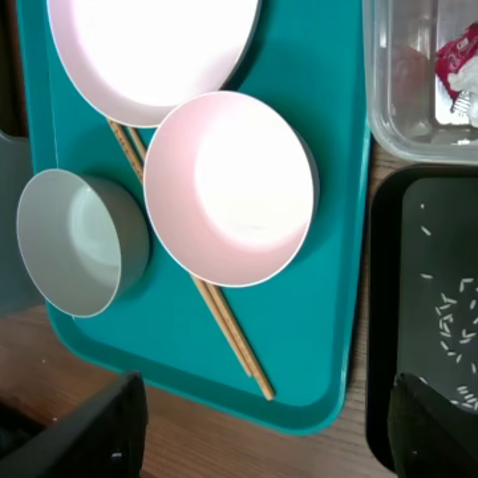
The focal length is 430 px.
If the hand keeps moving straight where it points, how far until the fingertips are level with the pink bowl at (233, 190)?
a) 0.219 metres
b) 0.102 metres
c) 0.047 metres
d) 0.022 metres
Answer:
a) 0.219 metres
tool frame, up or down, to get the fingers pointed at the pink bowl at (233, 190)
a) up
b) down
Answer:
b) down
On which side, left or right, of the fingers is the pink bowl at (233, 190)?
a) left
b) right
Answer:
a) left
